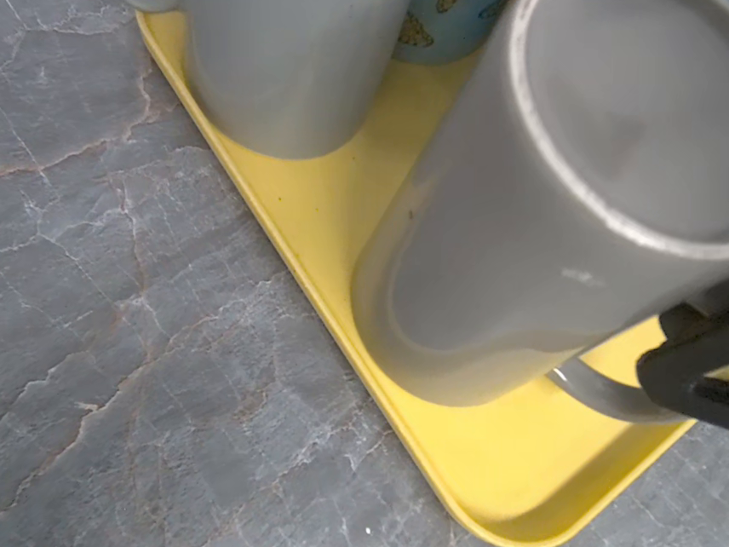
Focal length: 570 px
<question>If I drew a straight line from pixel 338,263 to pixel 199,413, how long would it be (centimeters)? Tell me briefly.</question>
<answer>It's about 7.7 cm.</answer>
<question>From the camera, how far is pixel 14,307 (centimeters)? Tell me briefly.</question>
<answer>It's 19.3 cm away.</answer>
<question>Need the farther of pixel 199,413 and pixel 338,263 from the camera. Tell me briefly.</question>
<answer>Pixel 338,263 is more distant.</answer>
